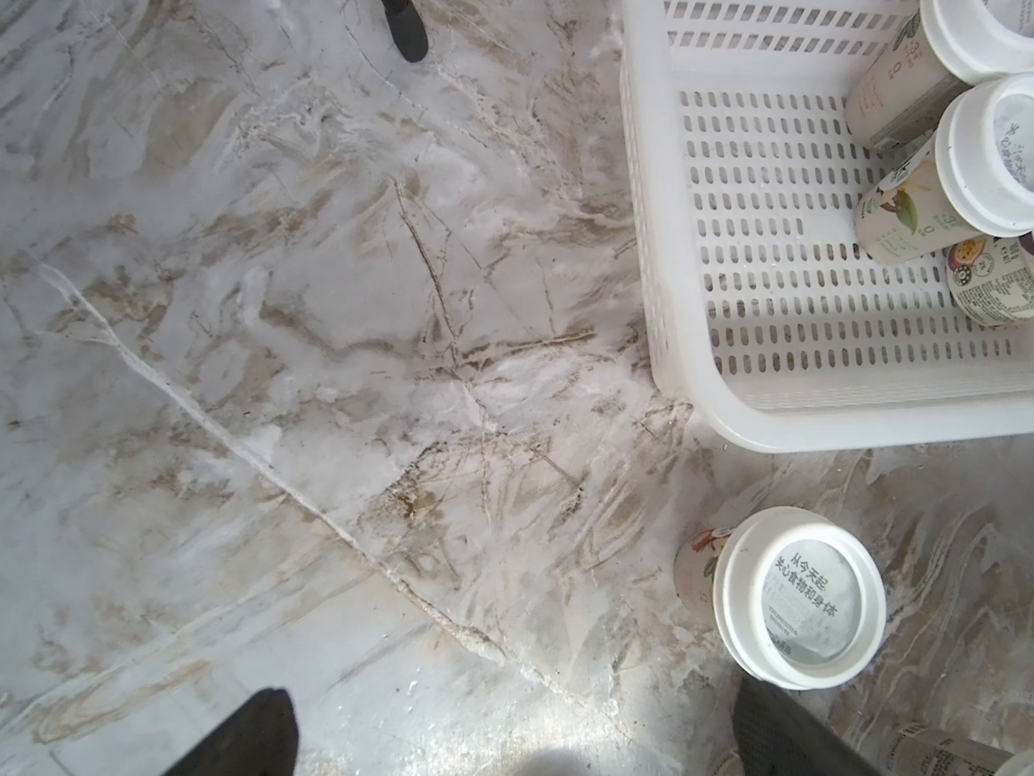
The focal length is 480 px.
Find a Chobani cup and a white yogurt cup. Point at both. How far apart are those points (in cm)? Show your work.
Chobani cup: at (995, 171), depth ≈ 22.3 cm
White yogurt cup: at (799, 602), depth ≈ 20.8 cm
Offset across the image ≈ 20.7 cm
Depth offset = 22.3 − 20.8 = 1.5 cm
Distance = √(offset across the image² + depth offset²) = √(20.7² + 1.5²) = 20.8 cm
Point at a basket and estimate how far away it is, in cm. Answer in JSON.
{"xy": [818, 348], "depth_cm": 29.3}
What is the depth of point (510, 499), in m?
0.261
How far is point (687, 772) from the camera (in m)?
0.261
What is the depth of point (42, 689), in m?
0.220
